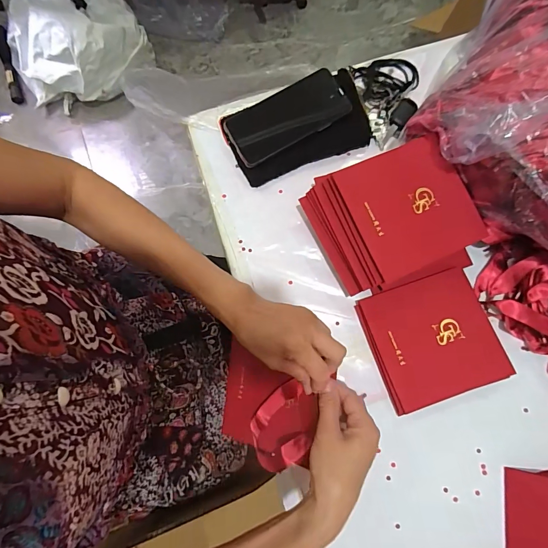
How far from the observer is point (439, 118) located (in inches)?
15.35

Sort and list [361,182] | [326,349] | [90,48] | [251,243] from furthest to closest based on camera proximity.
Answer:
[90,48] → [251,243] → [361,182] → [326,349]

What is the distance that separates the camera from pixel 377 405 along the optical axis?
1.376 feet

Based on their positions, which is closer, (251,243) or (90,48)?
(251,243)

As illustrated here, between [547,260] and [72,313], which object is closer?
[72,313]

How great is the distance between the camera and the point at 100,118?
1.44m

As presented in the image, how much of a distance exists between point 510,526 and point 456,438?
10.9 cm

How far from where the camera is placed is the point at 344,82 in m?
0.48

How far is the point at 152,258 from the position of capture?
0.36 m

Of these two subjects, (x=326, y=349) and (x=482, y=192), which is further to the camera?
(x=482, y=192)

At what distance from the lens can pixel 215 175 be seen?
489 millimetres

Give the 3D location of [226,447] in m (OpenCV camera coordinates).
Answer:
(-0.070, 0.256, 0.504)

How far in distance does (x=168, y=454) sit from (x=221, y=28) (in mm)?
1538

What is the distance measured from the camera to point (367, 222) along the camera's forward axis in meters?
0.39

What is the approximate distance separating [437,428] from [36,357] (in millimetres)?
421

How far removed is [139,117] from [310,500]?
146.1 cm

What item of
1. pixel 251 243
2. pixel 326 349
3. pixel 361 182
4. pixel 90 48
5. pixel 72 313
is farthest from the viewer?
pixel 90 48

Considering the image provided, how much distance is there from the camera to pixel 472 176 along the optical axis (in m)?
0.40

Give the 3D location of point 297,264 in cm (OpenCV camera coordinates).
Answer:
(3.1, -1.3, 46.3)

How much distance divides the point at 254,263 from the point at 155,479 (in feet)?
0.96

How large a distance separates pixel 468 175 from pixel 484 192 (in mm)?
28

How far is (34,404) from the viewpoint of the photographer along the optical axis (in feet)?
0.70

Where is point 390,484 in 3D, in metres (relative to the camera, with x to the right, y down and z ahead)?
(0.137, 0.249, 0.405)
